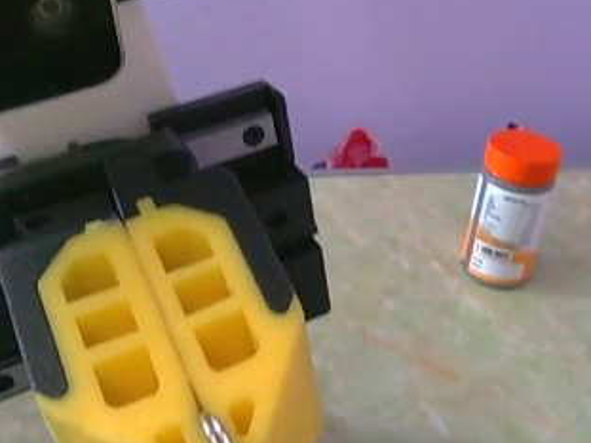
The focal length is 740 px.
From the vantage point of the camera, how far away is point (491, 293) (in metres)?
0.548

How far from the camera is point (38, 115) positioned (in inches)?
6.58

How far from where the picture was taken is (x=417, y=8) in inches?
27.90

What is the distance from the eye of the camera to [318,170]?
781mm

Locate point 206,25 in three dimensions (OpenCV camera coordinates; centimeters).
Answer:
(-8.3, -18.2, 68.7)

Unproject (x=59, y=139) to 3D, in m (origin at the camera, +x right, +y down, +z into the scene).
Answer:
(-0.055, -0.019, 0.174)

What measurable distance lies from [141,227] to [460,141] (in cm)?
67.9

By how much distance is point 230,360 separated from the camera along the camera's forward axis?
0.468 ft

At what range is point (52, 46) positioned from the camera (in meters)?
0.143

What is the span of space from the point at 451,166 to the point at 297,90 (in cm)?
19.7

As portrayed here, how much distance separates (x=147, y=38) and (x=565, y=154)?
29.21 inches

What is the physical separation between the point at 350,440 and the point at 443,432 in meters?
0.056

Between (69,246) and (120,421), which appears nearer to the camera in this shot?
(120,421)

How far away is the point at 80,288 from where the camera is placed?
150 millimetres

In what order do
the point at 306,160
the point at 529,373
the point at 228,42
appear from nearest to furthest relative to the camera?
1. the point at 529,373
2. the point at 228,42
3. the point at 306,160

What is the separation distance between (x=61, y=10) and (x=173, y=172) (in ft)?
0.143

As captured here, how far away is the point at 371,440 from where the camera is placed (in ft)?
1.395

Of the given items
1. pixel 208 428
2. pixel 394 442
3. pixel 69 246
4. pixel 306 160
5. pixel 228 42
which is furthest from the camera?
pixel 306 160

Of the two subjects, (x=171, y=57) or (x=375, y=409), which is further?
(x=171, y=57)

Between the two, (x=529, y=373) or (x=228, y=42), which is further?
(x=228, y=42)

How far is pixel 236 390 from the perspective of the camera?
13.2 centimetres

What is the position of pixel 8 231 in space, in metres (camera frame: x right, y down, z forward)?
(-0.064, 0.002, 0.166)

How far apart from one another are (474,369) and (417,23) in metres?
0.374
